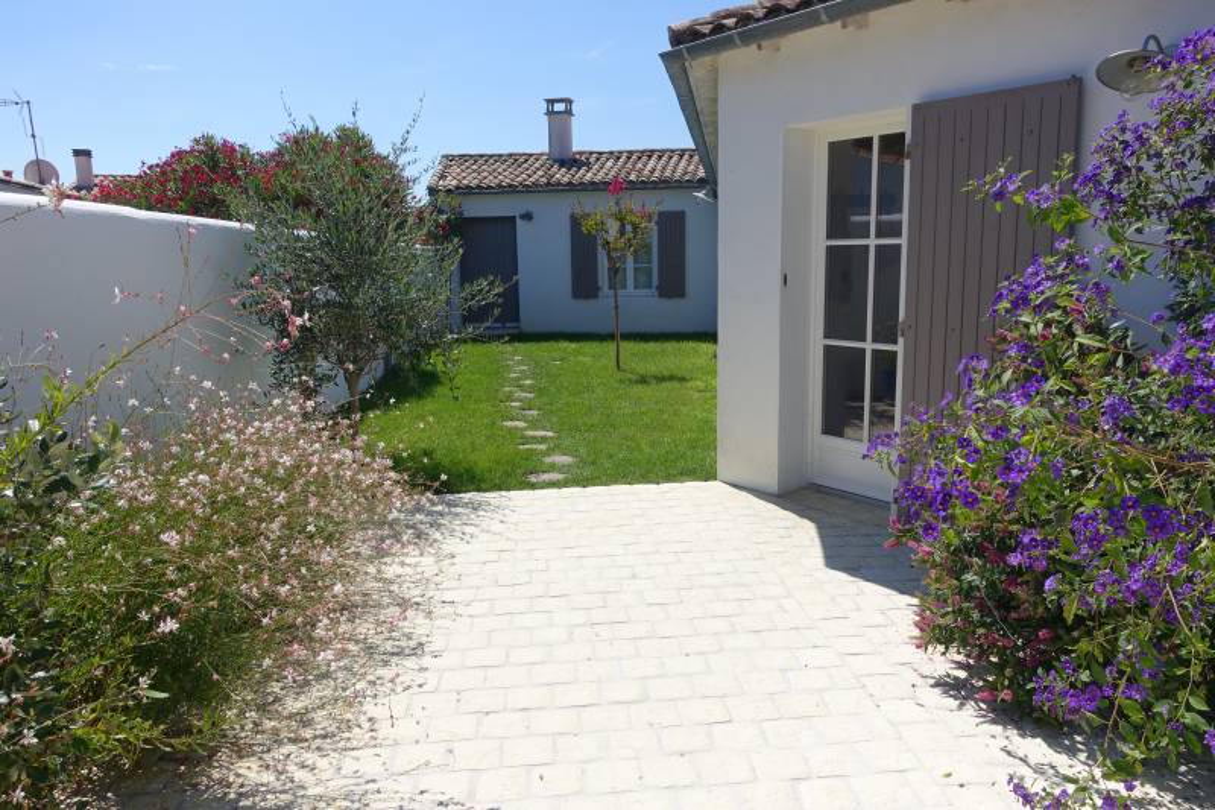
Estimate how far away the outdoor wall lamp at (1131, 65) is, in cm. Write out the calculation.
Opposite edges: (1100, 84), (1168, 48)
Physical size ≈ 32.9 cm
Size in the image = √((1168 − 1100)² + (84 − 48)²) = 77 px
Focal length ≈ 860 px
Depth = focal length × physical size / size in the image = 860 × 32.9 / 77 = 367.5 cm
